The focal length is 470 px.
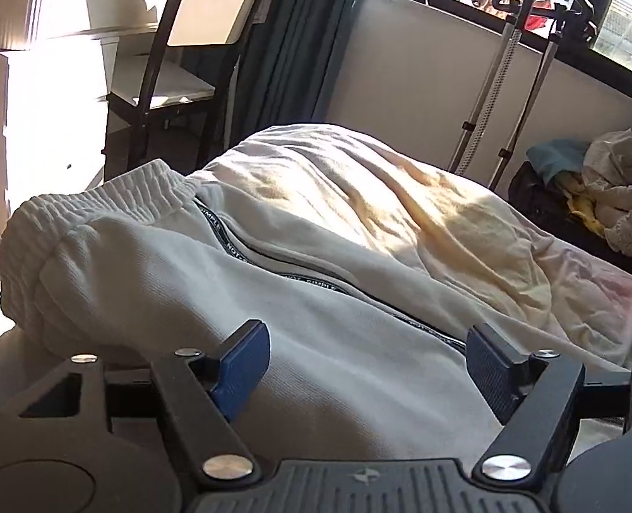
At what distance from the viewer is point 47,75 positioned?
0.859 metres

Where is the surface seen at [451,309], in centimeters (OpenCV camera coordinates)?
(11.4, 4.6, 38.9)

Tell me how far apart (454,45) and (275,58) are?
0.705 metres

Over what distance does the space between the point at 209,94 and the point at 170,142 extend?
46.2 cm

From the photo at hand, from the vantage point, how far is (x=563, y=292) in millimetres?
531

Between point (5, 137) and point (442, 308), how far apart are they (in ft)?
3.093

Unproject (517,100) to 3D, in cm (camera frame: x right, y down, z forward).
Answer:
(74.4, -57.9, 157.9)

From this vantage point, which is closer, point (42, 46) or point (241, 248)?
point (241, 248)

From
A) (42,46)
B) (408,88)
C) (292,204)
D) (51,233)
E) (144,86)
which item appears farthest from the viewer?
(408,88)

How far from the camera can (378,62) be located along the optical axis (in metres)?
1.712

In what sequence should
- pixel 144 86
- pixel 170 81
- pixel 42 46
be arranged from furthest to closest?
1. pixel 170 81
2. pixel 144 86
3. pixel 42 46

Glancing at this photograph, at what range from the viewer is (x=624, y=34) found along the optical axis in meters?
1.433

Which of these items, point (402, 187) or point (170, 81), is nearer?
point (402, 187)

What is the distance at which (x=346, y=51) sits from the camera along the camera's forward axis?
68.48 inches

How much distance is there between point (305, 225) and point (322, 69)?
4.920ft

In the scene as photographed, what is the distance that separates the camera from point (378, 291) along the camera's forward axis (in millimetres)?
376

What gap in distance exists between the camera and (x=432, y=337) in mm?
324

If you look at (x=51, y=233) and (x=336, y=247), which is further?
(x=336, y=247)

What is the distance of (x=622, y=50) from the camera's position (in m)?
1.462

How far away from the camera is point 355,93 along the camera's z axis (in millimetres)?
1803

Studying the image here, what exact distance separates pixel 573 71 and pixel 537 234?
128.1 centimetres

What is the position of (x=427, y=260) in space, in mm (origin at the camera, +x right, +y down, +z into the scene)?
(122, 5, 510)

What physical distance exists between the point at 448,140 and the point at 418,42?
0.397 metres
